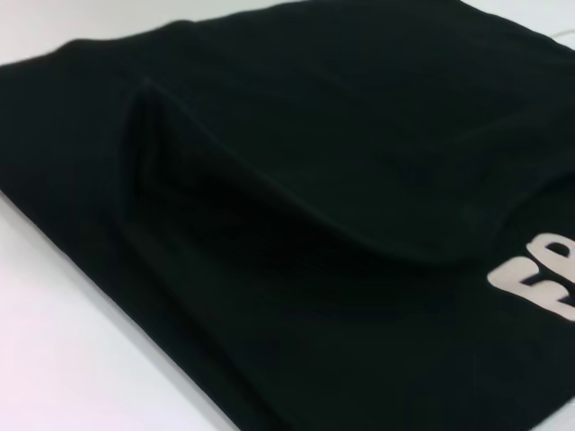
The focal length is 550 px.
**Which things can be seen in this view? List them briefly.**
Dark fabric, pale printed letters, white surface

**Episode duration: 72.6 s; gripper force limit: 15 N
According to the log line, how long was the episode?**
The episode lasted 72.6 s.

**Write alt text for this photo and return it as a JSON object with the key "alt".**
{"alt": "Dark folded fabric with pale printed letters, lying on a white surface"}

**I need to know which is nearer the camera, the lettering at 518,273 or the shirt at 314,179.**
The lettering is closer to the camera.

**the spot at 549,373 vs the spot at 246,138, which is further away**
The farther one is the spot at 246,138.

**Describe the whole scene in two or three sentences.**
A piece of very dark fabric, probably a garment, lies on a white surface. Part of it is raised or folded over, leaving a shadowed hollow beneath. Pale printed letters are partly visible at the right edge.

